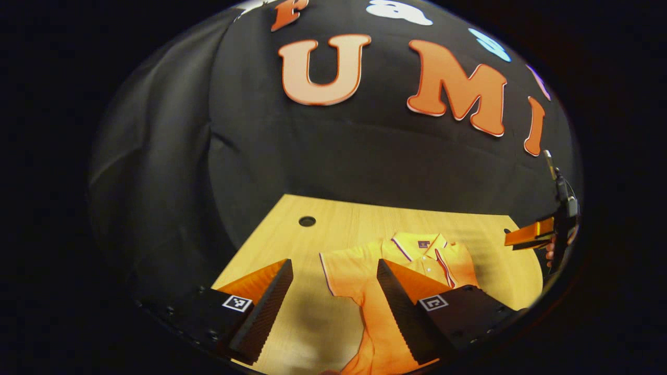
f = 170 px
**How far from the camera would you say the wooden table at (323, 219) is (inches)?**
about 22.4 in

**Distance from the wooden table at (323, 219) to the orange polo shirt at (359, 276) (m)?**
about 0.269 m

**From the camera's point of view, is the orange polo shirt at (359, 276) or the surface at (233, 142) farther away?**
the surface at (233, 142)

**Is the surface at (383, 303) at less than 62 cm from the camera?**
yes

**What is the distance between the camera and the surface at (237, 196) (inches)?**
about 27.9 in

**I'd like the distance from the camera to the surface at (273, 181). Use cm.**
about 65.0 cm

